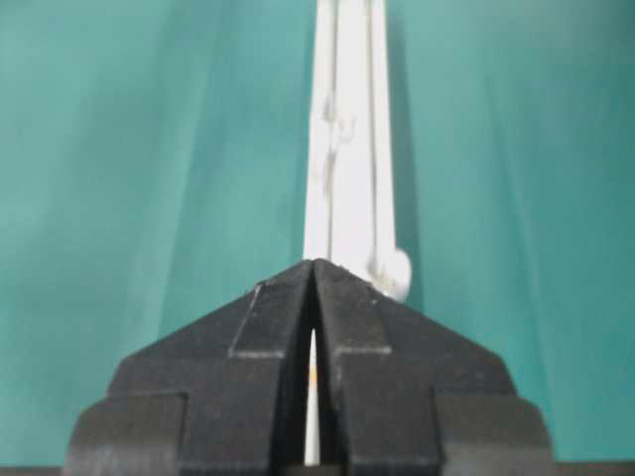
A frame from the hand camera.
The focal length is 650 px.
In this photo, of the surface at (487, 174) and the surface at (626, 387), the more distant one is the surface at (487, 174).
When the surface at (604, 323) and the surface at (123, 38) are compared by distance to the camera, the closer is the surface at (604, 323).
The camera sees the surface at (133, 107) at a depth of 51.6 cm.
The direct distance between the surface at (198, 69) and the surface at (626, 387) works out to 40.3 cm.
